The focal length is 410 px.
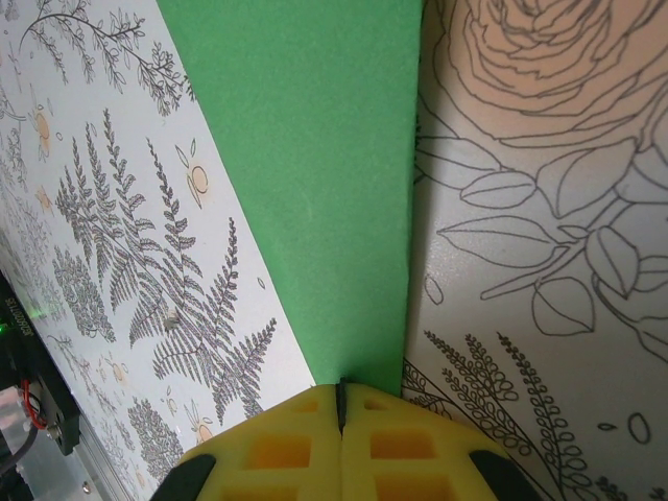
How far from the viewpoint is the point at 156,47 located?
0.357ft

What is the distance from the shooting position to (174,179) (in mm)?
120

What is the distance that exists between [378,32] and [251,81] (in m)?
0.031

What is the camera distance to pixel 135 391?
19.6cm

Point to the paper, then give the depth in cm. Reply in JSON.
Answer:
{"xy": [314, 157], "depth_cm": 7.6}

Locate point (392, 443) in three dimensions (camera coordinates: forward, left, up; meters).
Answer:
(0.071, -0.010, -0.034)

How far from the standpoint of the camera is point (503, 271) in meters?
0.063

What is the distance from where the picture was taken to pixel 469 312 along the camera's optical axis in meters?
0.069

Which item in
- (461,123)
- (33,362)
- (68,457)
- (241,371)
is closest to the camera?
(461,123)

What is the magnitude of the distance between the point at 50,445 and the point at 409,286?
48.2 cm

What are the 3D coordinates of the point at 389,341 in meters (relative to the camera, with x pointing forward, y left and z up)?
(0.080, -0.010, -0.018)

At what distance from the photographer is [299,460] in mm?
71

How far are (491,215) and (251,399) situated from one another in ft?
0.309

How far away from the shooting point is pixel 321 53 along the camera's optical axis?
6.9 cm

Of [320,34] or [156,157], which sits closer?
[320,34]

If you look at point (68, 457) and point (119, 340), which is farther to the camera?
point (68, 457)

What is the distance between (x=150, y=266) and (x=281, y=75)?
0.098m

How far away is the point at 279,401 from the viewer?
0.114m
